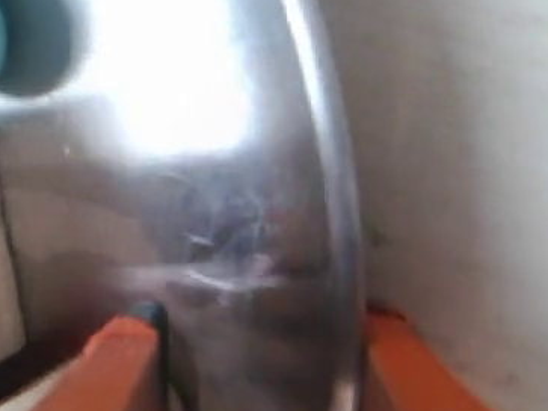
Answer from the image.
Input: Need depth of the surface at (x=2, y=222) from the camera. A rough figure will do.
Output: 15 cm
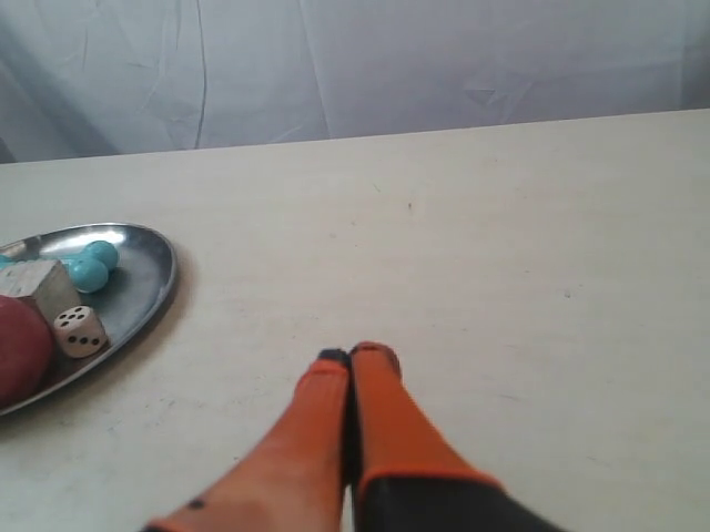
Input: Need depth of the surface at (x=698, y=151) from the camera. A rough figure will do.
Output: 53 cm
